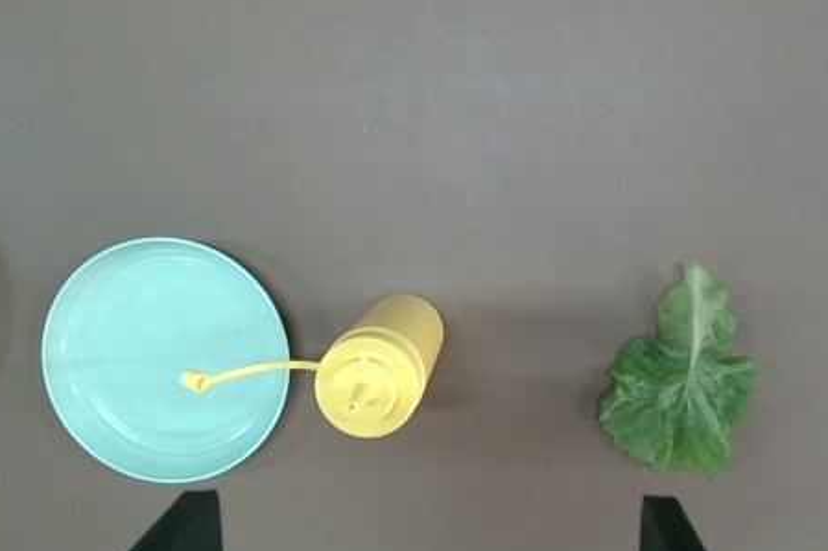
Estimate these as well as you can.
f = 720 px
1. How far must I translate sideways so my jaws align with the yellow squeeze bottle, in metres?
0.051m to the left
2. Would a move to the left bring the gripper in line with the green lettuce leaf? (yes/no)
no
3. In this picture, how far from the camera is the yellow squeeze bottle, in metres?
0.406m
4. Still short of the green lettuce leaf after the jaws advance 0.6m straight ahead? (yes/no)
no
